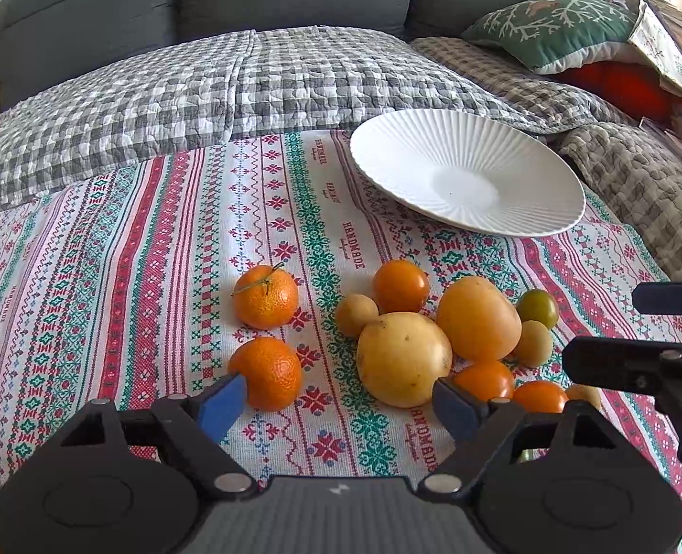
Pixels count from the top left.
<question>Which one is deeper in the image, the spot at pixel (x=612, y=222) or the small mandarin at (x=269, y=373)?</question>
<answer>That's the spot at pixel (x=612, y=222).</answer>
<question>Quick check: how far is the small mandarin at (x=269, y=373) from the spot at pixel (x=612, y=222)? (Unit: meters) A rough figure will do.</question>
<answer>Looks like 0.37 meters.</answer>
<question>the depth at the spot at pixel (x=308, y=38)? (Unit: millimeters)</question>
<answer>Looks like 595 millimeters.</answer>
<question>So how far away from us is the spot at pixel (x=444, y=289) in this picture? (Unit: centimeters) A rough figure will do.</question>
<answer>It's roughly 24 centimeters from the lens.</answer>
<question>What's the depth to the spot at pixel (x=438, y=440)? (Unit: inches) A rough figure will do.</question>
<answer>Around 6 inches.</answer>
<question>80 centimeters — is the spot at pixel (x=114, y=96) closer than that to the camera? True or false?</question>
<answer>True</answer>
